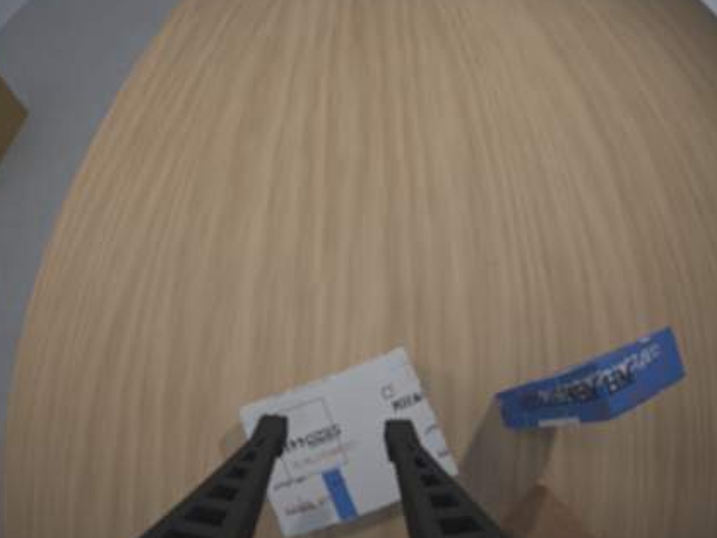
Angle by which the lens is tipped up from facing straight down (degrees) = 23 degrees
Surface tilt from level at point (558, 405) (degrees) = 90 degrees
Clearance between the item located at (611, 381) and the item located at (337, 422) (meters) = 0.036 meters
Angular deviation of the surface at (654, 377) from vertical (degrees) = 90 degrees
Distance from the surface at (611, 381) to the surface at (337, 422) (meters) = 0.109 meters
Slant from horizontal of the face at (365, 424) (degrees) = 0 degrees
